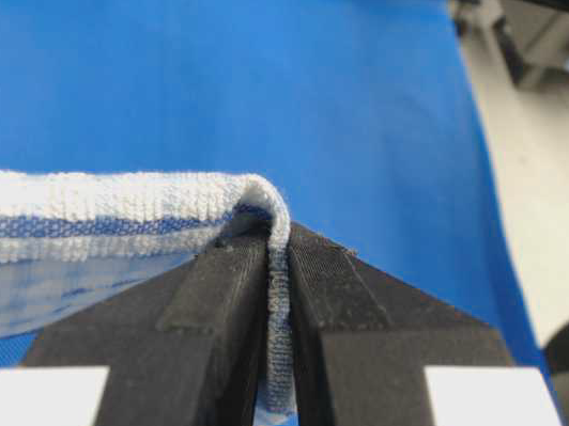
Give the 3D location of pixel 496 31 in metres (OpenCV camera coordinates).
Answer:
(0.484, -0.415, 1.560)

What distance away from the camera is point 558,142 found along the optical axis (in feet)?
4.75

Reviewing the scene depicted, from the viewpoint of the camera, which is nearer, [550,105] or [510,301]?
[510,301]

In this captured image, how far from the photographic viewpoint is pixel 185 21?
14.76 inches

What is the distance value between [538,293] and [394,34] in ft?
2.97

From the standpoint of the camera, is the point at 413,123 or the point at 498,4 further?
the point at 498,4

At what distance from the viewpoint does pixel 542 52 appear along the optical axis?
1487 mm

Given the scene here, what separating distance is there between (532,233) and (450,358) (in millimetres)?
1283

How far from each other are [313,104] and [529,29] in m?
1.26

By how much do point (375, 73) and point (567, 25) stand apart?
118.9 cm

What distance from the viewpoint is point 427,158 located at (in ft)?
1.24

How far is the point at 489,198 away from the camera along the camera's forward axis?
376 millimetres

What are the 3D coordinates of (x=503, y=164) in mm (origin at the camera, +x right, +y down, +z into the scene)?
(435, -96, 1360)

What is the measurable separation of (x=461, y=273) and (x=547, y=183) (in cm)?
111.9

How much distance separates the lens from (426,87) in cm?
41.0

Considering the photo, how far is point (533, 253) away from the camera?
1.26m

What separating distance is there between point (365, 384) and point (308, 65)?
32.9cm

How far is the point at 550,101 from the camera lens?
151.3 cm

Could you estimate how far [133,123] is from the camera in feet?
1.08

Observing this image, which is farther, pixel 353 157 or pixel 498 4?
pixel 498 4

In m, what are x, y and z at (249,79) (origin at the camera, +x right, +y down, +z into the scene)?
(-0.019, -0.072, 0.369)
